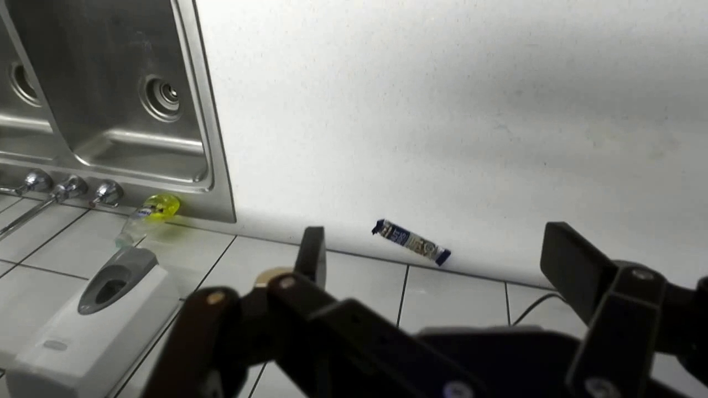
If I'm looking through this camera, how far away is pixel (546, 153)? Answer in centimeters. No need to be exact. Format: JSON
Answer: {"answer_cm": 67}
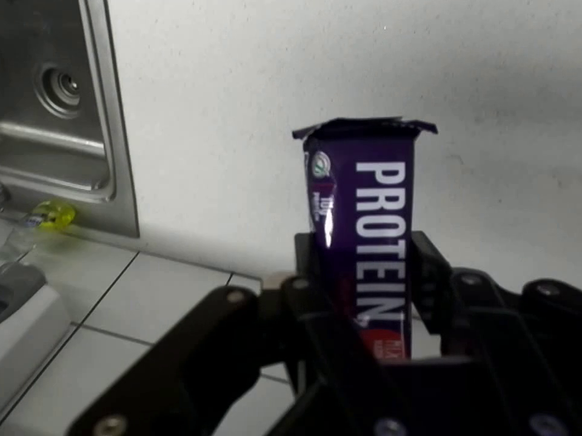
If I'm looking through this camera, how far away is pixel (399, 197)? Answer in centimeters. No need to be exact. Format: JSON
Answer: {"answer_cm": 15}
